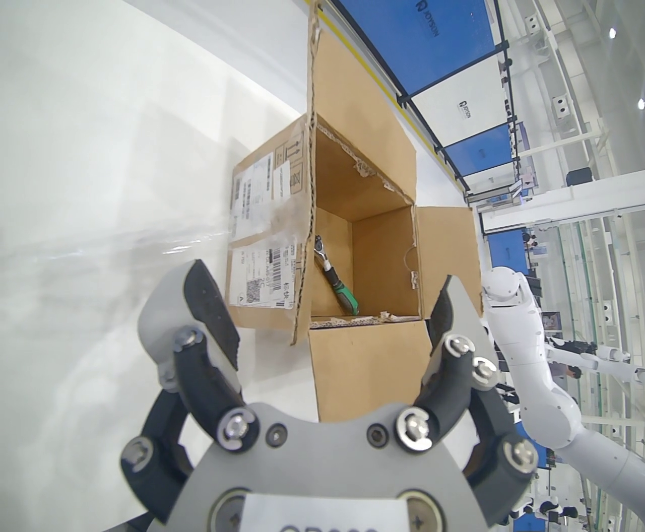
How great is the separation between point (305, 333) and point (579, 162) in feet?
22.625

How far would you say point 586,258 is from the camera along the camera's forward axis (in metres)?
4.989

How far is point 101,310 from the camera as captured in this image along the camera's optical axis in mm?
229

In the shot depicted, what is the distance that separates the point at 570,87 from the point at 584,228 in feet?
9.734

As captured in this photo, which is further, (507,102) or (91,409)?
(507,102)

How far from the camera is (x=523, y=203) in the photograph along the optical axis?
4.863 m

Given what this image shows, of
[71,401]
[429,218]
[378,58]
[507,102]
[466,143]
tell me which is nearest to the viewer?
[71,401]

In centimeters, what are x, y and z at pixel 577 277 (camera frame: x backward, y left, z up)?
(-510.0, -561.1, -26.9)

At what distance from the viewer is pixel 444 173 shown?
3.919 metres

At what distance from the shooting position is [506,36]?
207.9cm

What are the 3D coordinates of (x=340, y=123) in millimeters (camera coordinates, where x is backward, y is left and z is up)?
(-297, -13, 177)

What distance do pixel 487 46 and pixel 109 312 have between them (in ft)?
10.448

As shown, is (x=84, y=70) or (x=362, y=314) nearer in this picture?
(x=84, y=70)

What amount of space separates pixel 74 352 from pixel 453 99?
11.722ft

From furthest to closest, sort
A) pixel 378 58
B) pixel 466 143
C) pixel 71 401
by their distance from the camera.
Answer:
pixel 466 143, pixel 378 58, pixel 71 401

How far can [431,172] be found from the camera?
3396 millimetres

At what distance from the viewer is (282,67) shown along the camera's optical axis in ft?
4.330

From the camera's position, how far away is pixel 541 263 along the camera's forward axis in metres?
5.541

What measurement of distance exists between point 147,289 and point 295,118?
412 mm

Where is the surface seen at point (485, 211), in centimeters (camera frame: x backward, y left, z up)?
(-532.6, -348.6, 122.0)

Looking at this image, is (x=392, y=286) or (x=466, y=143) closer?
(x=392, y=286)

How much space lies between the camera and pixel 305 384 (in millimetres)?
417

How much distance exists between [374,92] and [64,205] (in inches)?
15.96
